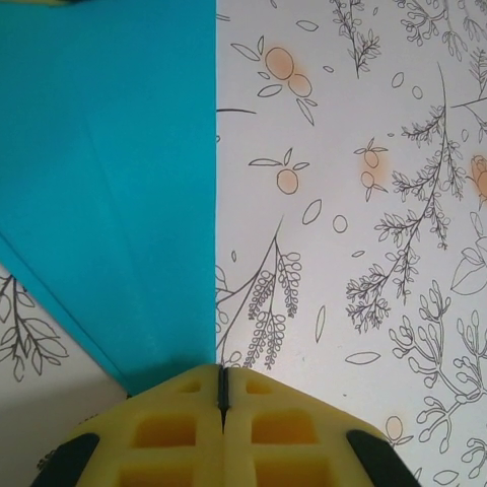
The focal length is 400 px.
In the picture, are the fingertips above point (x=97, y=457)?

Yes.

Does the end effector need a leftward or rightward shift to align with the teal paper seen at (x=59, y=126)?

Left.

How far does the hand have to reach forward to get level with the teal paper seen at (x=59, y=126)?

About 26 millimetres.

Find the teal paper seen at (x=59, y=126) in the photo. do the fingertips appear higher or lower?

Lower.

